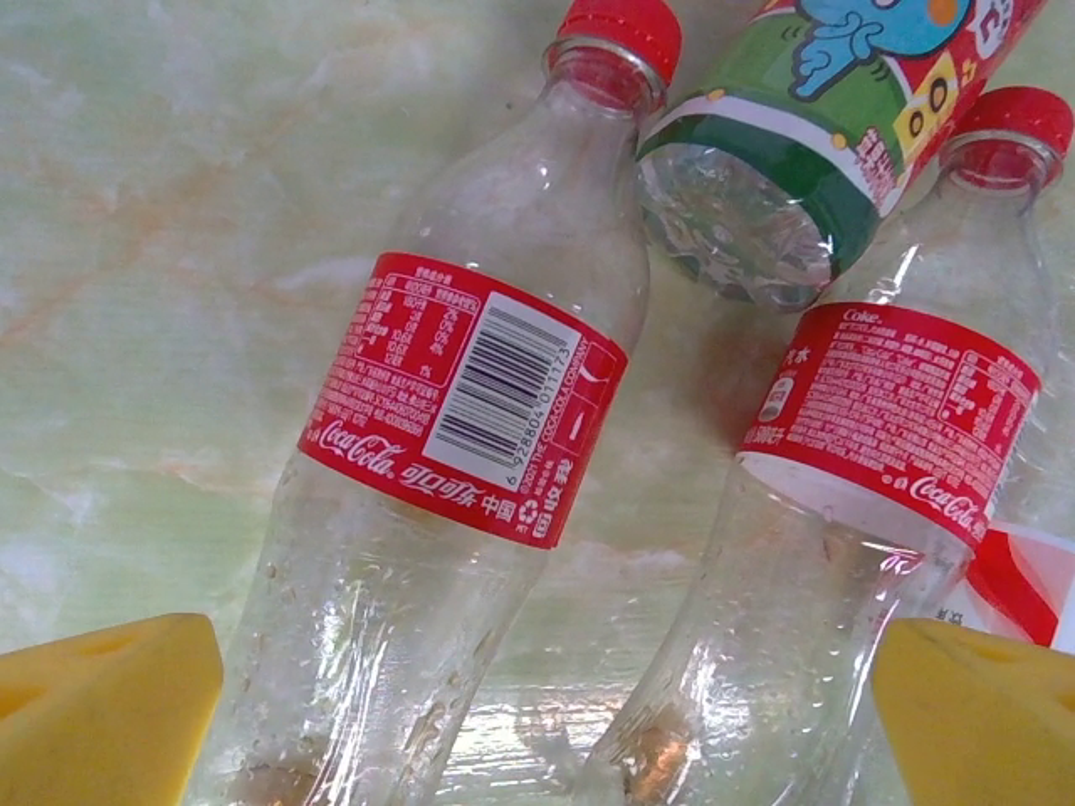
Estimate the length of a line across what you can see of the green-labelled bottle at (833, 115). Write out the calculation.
True size ≈ 5.3 cm
Opposite edges: (733, 45), (914, 173)
Size in the image = √((914 - 733)² + (173 - 45)²) = 222 px
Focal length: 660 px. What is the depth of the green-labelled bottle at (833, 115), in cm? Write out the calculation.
Distance from the camera = focal length × true size / size in the image = 660 × 5.3 / 222 = 15.8 cm
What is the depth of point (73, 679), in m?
0.068
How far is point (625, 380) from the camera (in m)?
0.197
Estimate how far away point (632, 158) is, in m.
0.168
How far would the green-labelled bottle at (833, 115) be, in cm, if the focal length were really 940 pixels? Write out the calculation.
Distance from the camera = focal length × true size / size in the image = 940 × 5.3 / 222 = 22.4 cm
